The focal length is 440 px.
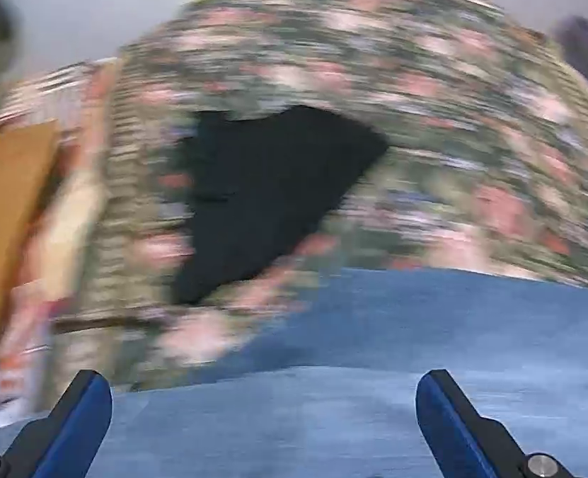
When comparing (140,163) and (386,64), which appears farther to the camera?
(386,64)

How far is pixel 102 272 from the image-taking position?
1.283 ft

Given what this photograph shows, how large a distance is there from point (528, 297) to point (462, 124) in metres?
0.23

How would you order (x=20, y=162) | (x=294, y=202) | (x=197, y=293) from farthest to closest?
1. (x=20, y=162)
2. (x=294, y=202)
3. (x=197, y=293)

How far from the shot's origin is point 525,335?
0.23 m

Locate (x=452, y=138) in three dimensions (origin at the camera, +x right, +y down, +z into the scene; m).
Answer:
(0.160, -0.102, 0.409)

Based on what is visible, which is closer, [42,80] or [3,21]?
[42,80]

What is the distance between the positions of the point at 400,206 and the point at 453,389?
27.6 cm

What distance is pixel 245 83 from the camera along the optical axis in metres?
0.61

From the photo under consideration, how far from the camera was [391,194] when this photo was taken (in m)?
0.37

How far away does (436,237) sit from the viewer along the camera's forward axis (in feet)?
1.10

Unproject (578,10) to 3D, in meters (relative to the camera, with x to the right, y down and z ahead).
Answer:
(1.245, -0.994, 1.390)

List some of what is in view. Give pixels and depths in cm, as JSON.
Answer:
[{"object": "floral cover", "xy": [439, 108], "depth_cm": 45.4}, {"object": "folded black garment", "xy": [262, 186], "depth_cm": 48.3}]

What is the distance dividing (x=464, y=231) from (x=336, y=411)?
0.20 m

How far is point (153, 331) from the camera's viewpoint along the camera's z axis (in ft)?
1.18

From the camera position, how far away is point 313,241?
0.35 meters

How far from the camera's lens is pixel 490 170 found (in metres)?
0.39

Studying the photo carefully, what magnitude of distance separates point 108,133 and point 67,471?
1.863 ft
